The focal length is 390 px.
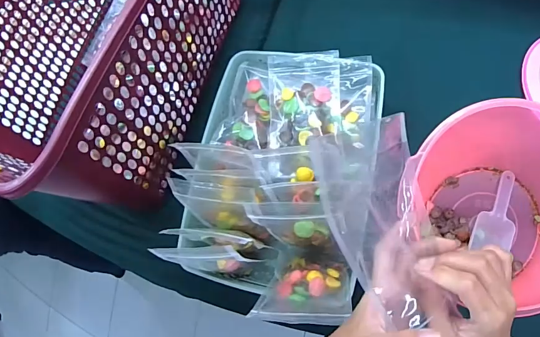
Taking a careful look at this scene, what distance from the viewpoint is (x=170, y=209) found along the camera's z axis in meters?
0.618

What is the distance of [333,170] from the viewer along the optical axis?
0.455 m

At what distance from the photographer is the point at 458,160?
1.582 feet

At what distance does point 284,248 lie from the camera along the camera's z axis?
1.671ft

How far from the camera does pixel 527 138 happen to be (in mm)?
457

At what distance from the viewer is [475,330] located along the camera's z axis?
21.8 cm

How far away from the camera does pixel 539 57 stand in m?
0.465
